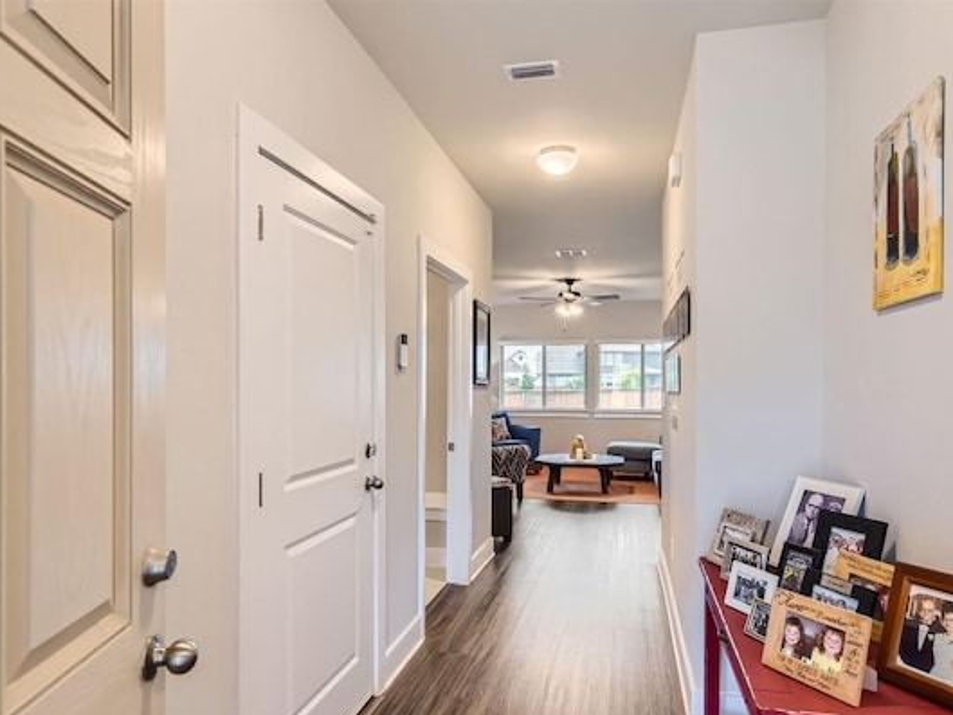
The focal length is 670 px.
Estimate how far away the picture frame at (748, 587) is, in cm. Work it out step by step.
Edges: (727, 580), (773, 596)
Physical span ≈ 13.6 cm
Span in the image = √((773 − 727)² + (596 − 580)²) = 49 px
Distance from the camera = focal length × physical span ÷ span in the image = 670 × 13.6 ÷ 49 = 186.0 cm
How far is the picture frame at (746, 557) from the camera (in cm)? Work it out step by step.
Edges: (723, 559), (768, 559)
Physical span ≈ 13.9 cm
Span in the image = 768 − 723 = 45 px
Distance from the camera = focal length × physical span ÷ span in the image = 670 × 13.9 ÷ 45 = 207.0 cm
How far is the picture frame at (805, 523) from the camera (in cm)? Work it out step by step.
Edges: (807, 477), (776, 564)
Physical span ≈ 28.7 cm
Span in the image = √((807 − 776)² + (564 − 477)²) = 92 px
Distance from the camera = focal length × physical span ÷ span in the image = 670 × 28.7 ÷ 92 = 209.0 cm
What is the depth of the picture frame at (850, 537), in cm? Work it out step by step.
Edges: (812, 541), (885, 541)
Physical span ≈ 19.1 cm
Span in the image = 885 − 812 = 73 px
Distance from the camera = focal length × physical span ÷ span in the image = 670 × 19.1 ÷ 73 = 175.3 cm
